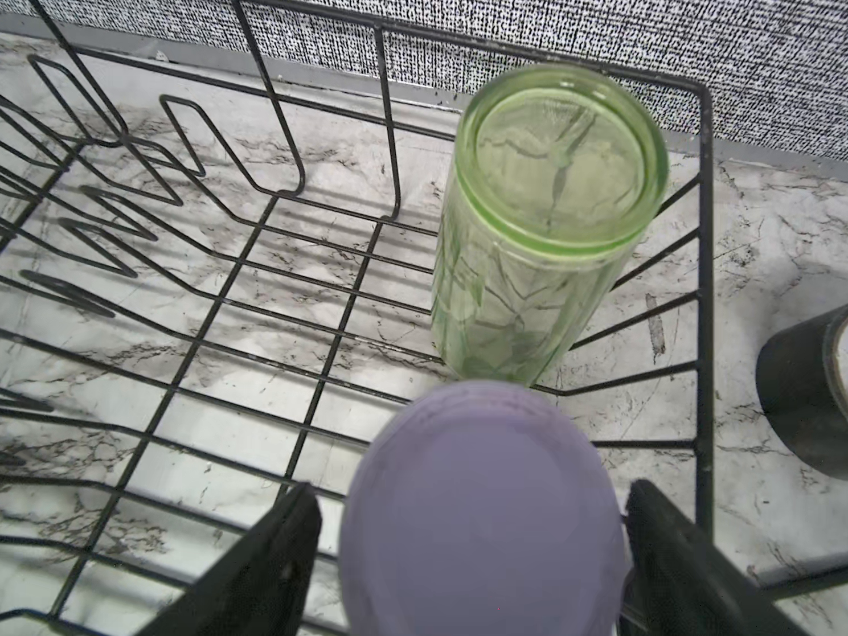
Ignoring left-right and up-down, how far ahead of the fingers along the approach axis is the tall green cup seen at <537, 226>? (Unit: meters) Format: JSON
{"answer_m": 0.03}

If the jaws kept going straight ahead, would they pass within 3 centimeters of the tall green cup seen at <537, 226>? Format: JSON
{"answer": false}

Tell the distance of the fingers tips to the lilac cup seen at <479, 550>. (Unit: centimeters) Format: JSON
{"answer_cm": 2}

